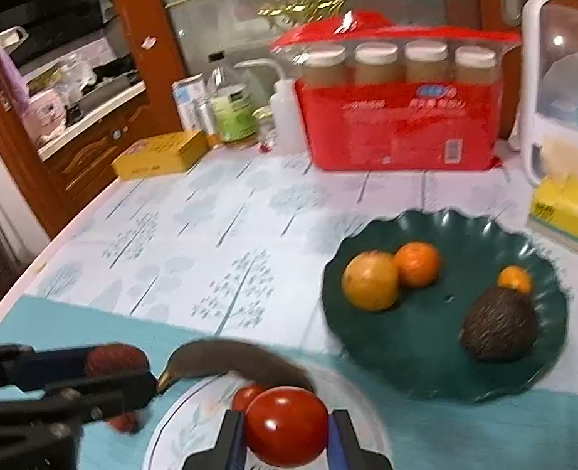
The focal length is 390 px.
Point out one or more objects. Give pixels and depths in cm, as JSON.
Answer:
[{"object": "dark avocado", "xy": [499, 322], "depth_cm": 25.6}, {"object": "dark green scalloped plate", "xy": [416, 360], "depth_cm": 29.6}, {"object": "red tomato", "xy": [285, 425], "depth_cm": 10.2}]

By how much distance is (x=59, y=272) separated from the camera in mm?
543

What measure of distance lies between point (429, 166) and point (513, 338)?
0.345m

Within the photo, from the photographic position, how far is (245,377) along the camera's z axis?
0.301 metres

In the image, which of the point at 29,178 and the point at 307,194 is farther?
the point at 29,178

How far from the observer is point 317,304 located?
0.377 m

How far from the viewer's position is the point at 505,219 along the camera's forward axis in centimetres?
43.4

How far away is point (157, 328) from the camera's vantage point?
0.393 m

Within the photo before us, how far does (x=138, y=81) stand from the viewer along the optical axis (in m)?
1.845

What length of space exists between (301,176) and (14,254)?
4.658ft

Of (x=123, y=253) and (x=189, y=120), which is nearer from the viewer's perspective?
(x=123, y=253)

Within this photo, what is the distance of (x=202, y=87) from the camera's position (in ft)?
2.526

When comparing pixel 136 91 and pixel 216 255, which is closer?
pixel 216 255

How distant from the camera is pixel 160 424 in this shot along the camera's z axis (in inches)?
11.64

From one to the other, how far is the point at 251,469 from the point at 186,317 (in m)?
0.191

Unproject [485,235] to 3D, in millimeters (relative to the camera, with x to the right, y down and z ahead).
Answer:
(217, -9, 388)

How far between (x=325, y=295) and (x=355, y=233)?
0.130 m

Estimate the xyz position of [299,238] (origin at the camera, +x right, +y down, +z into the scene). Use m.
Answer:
(0.013, 0.004, 0.471)
